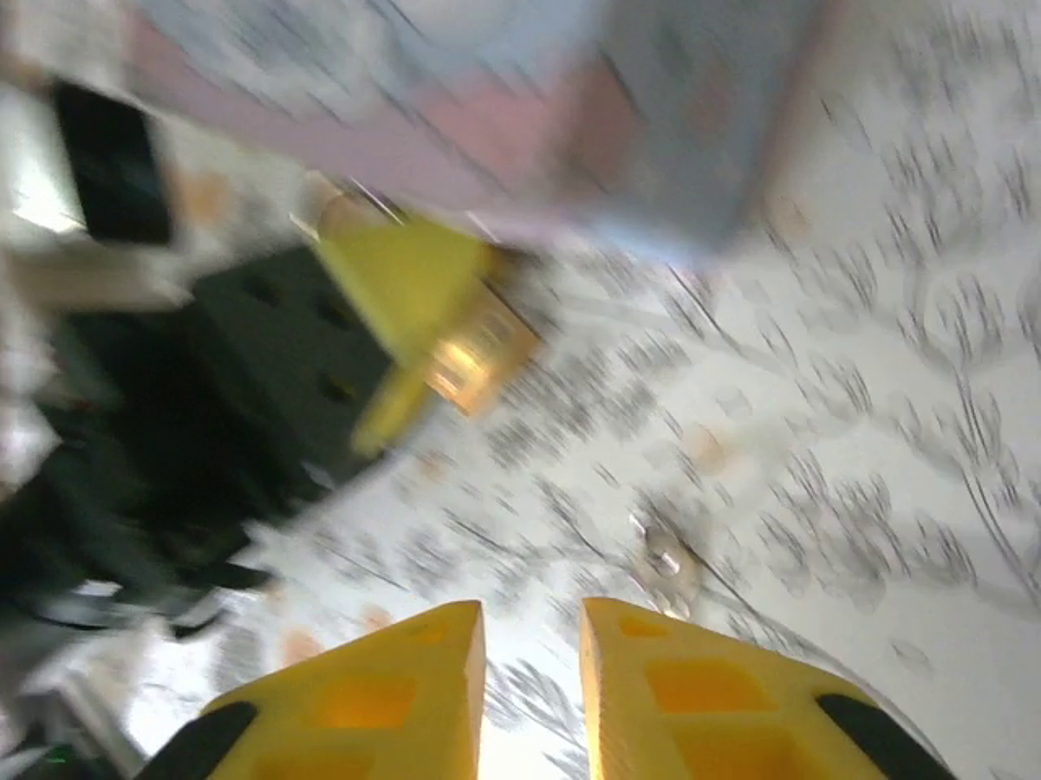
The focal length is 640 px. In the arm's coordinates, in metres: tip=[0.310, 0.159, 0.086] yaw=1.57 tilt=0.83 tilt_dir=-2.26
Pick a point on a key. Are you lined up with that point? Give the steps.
Key: pixel (667, 558)
Where the gripper would land if lowered vertically: (729, 550)
Offset right in the picture ≈ -0.016 m
Offset up in the picture ≈ -0.004 m
Picture right, in the arm's axes = (cos(yaw), sin(yaw)) = (cos(1.57), sin(1.57)) = (0.001, 1.000)
Picture up, in the arm's axes = (-sin(yaw), cos(yaw)) = (-1.000, 0.001)
Move = offset right · picture right + offset up · picture up = -0.016 · (0.001, 1.000) + (-0.004) · (-1.000, 0.001) = (0.004, -0.016) m
Target = tip + move = (0.310, 0.159) + (0.004, -0.016) = (0.314, 0.143) m
Distance to move = √(0.004² + (-0.016)²) = 0.016 m
Lined up (within 0.02 m)? 0.016 < 0.02, so yes
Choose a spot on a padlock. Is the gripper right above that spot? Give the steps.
Padlock: pixel (475, 363)
Where the gripper would land if lowered vertically: (729, 550)
Offset right in the picture ≈ -0.055 m
Offset up in the picture ≈ 0.047 m
Picture right, in the arm's axes = (cos(yaw), sin(yaw)) = (cos(1.57), sin(1.57)) = (0.001, 1.000)
Picture up, in the arm's axes = (-sin(yaw), cos(yaw)) = (-1.000, 0.001)
Move = offset right · picture right + offset up · picture up = -0.055 · (0.001, 1.000) + 0.047 · (-1.000, 0.001) = (-0.047, -0.055) m
Target = tip + move = (0.310, 0.159) + (-0.047, -0.055) = (0.263, 0.104) m
Distance to move = √((-0.047)² + (-0.055)²) = 0.072 m
Lined up (within 0.02 m)? 0.072 ≥ 0.02, so no
